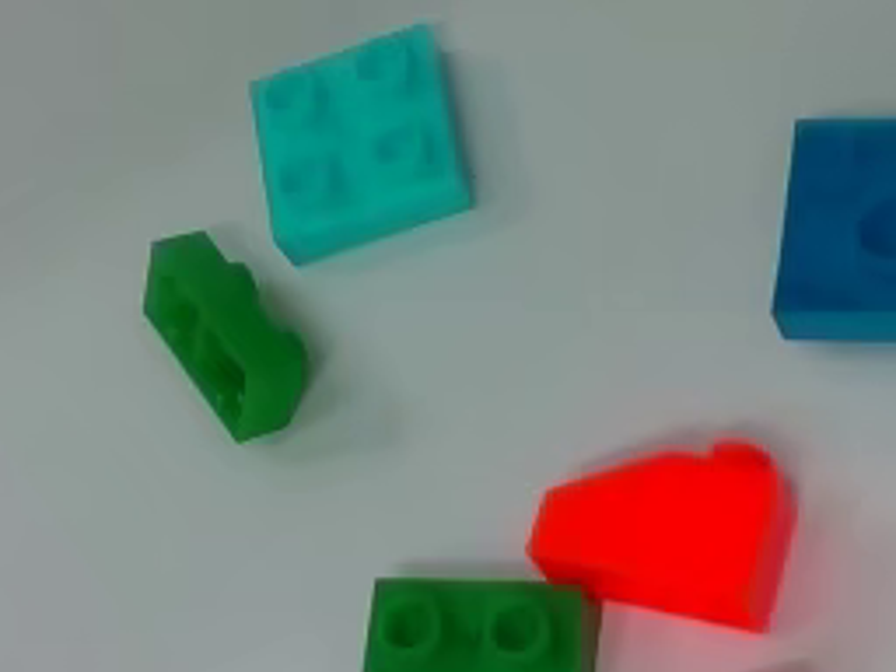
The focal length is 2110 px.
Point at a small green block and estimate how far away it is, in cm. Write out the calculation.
Pixel: (449, 638)
Edges: (369, 638), (596, 645)
Size in the image = √((596 - 369)² + (645 - 638)²) = 227 px
True size ≈ 3.2 cm
Distance = focal length · true size / size in the image = 2110 · 3.2 / 227 = 29.7 cm
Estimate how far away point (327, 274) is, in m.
0.34
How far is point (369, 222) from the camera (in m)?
0.34
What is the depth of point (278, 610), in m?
0.32
